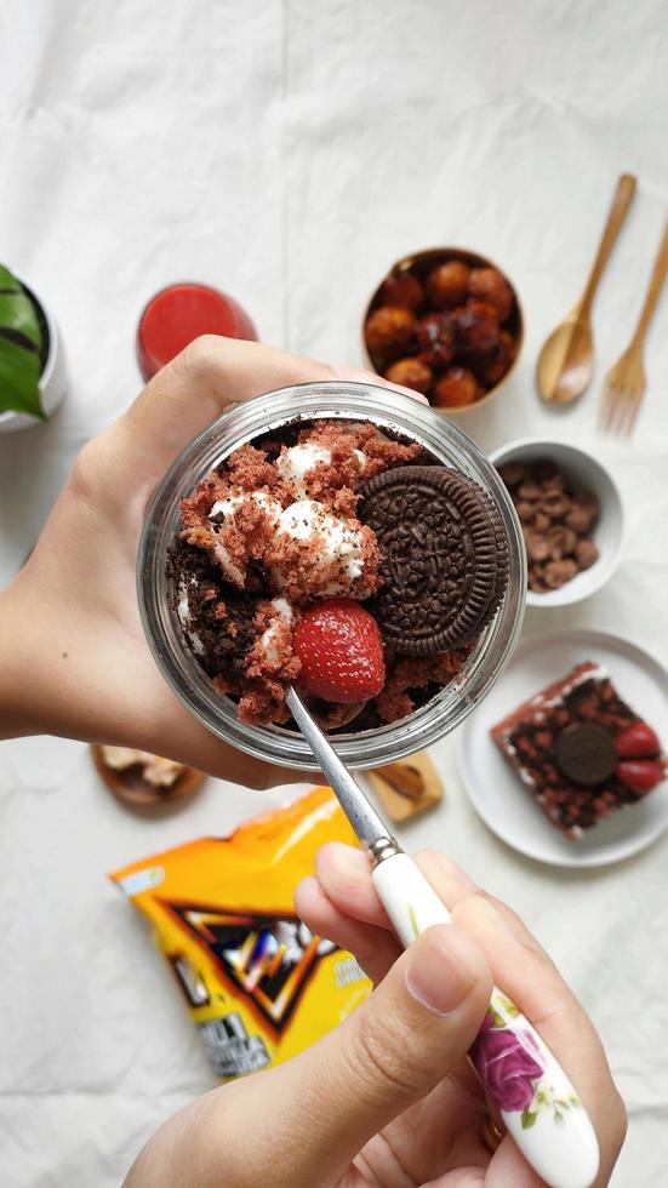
Operator: Determine whether the point at (98, 958) is located at a distance greater than 0.68m from the camera.
[1] Yes
[2] No
Robot: [2]
Operator: Quick one: depth of the oreo cookie at (435, 558)?
[1] 1.54m
[2] 0.56m
[3] 0.34m
[4] 0.93m
Robot: [3]
Operator: is the glass jar at (210, 458) closer than 0.8m to the camera
[1] Yes
[2] No
Robot: [1]
Operator: Quick one: depth of the point at (629, 18)?
[1] 1.08m
[2] 0.50m
[3] 2.35m
[4] 5.09m
Robot: [2]
